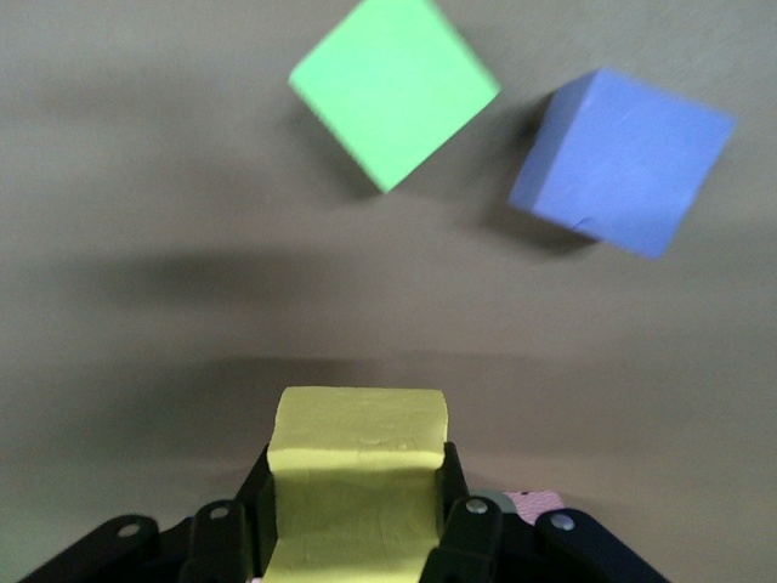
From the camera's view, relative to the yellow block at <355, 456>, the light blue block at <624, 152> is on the right.
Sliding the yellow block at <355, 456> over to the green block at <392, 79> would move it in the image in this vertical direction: up.
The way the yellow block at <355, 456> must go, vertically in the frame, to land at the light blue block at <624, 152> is up.
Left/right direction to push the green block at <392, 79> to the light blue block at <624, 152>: right.
